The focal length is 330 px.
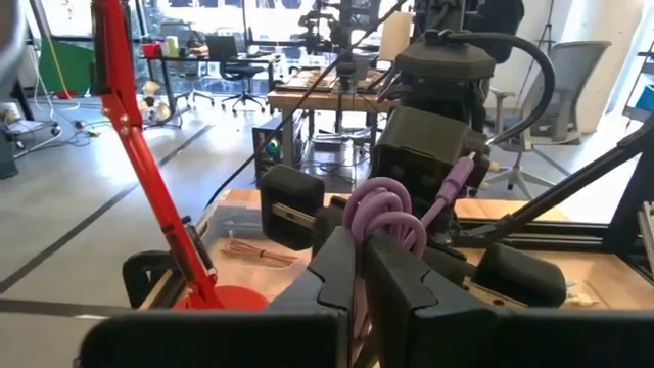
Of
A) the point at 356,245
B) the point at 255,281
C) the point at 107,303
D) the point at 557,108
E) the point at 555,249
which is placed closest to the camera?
the point at 356,245

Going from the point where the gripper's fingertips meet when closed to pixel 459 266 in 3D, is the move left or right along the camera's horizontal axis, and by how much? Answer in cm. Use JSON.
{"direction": "right", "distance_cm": 6.6}

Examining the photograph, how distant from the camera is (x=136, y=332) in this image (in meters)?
0.04

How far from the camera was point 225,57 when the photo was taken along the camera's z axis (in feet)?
11.45

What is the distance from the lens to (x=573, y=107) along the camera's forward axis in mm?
2263

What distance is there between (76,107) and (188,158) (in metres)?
2.40

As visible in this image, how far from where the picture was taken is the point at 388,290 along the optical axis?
0.234 feet

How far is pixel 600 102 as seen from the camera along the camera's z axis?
12.101ft

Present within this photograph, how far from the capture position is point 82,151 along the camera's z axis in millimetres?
3169

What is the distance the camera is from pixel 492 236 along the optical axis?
58.6 cm

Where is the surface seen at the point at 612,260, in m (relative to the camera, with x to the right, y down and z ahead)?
(0.491, 0.126, 0.568)

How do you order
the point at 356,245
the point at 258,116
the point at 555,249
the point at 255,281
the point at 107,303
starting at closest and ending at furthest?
the point at 356,245, the point at 255,281, the point at 555,249, the point at 107,303, the point at 258,116

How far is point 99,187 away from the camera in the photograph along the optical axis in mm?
2527

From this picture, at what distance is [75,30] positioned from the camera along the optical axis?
4104 millimetres

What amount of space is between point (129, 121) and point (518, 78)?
170.20 inches

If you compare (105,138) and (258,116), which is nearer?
(105,138)

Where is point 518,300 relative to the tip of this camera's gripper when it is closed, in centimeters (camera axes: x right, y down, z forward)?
(9.7, 4.5, 7.7)

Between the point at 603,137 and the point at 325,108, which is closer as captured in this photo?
the point at 325,108

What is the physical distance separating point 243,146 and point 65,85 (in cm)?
274.8

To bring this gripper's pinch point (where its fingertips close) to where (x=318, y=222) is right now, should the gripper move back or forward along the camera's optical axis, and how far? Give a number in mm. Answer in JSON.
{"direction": "forward", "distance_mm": 107}

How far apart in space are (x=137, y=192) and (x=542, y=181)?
3163 mm

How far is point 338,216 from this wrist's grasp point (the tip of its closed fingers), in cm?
10.7

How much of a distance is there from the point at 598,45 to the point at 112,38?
8.664ft

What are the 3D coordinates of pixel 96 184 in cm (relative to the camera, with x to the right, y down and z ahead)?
(-183.0, -2.2, 257.8)

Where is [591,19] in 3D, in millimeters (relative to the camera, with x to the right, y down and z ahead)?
(2783, -1779, 3483)

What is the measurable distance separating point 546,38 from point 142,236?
14.783 feet

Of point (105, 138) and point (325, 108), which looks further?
point (105, 138)
